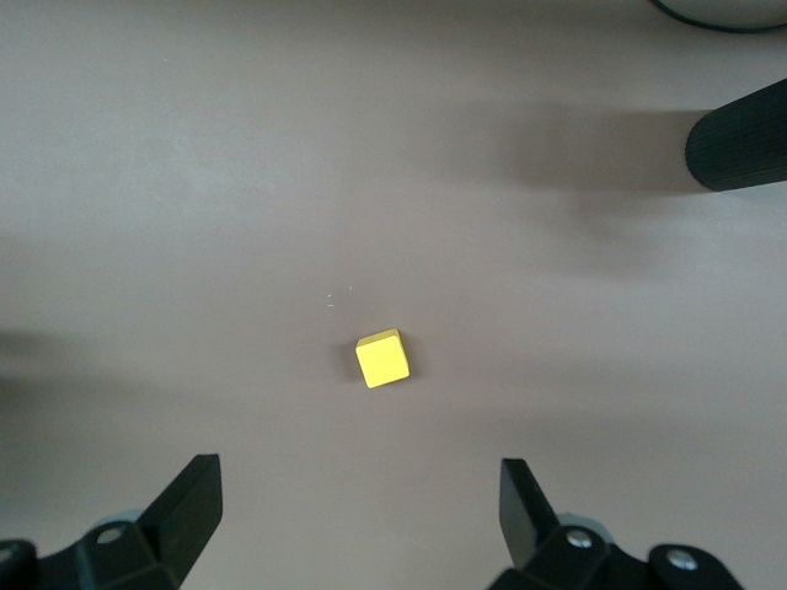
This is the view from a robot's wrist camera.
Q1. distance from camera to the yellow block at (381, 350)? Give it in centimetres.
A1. 53.1

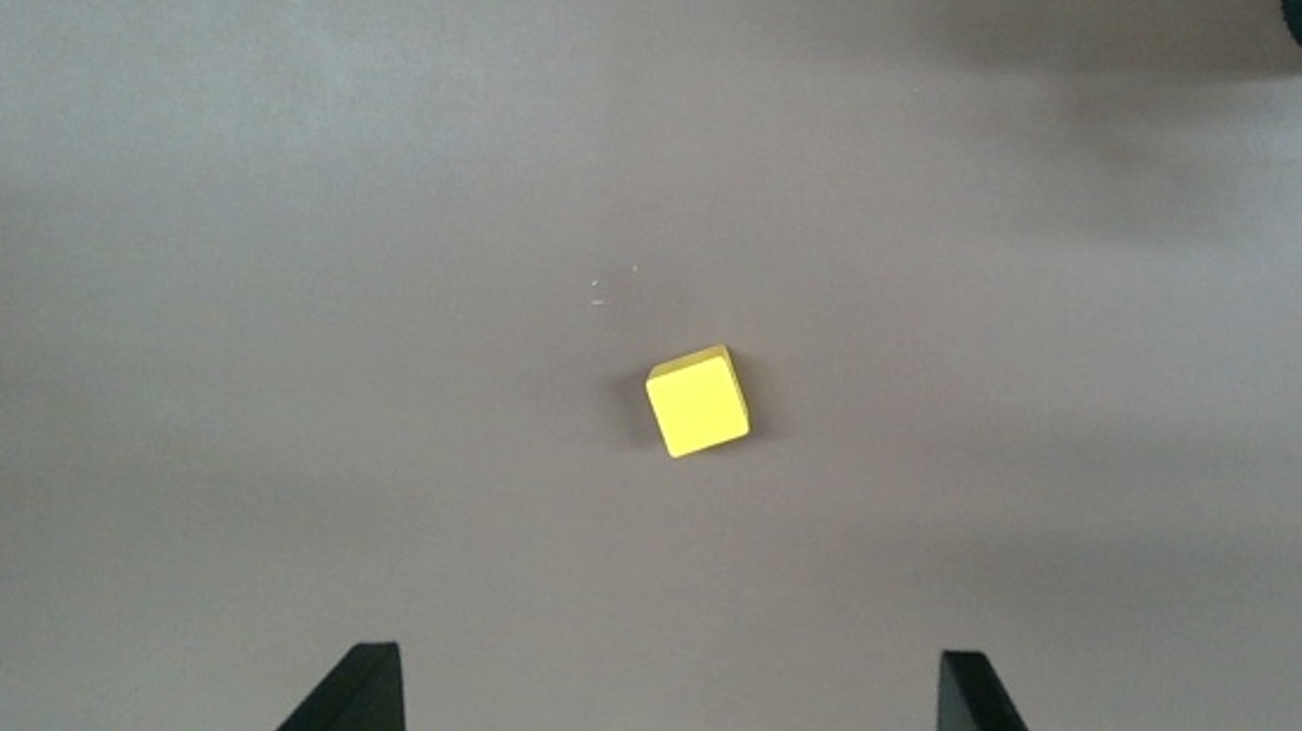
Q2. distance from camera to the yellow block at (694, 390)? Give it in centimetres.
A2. 53.3

